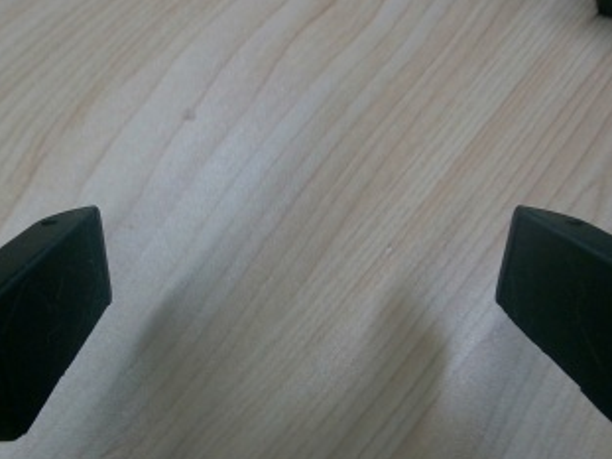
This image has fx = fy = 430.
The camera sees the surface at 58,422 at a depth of 98 millimetres.
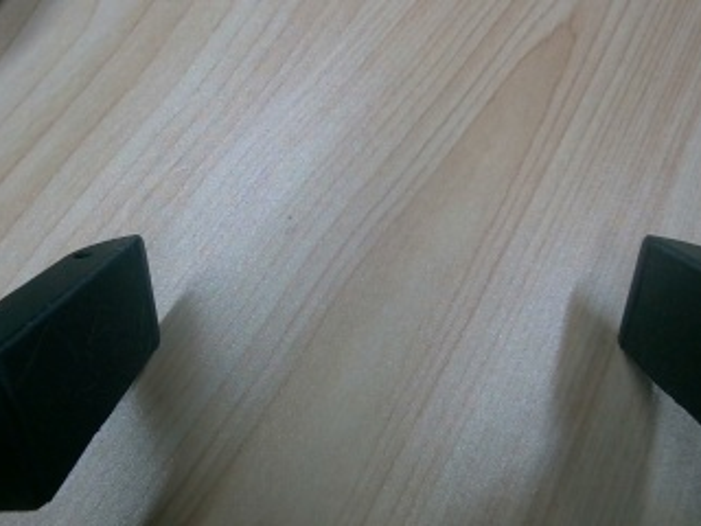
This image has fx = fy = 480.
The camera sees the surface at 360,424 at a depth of 89 millimetres.
